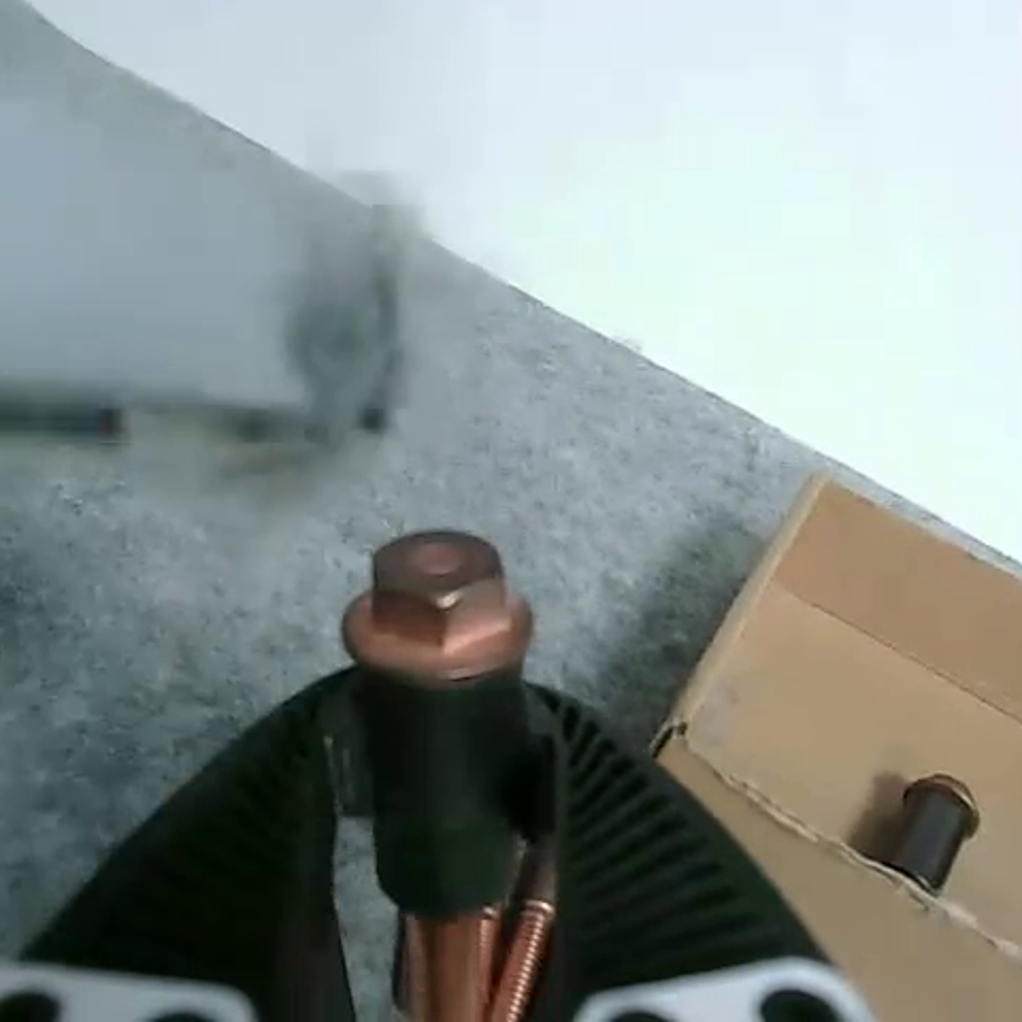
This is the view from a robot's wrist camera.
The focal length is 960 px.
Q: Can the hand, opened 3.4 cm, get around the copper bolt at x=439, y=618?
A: yes
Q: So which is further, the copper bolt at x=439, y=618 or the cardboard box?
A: the cardboard box
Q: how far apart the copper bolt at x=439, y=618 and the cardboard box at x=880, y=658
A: 29.0 cm
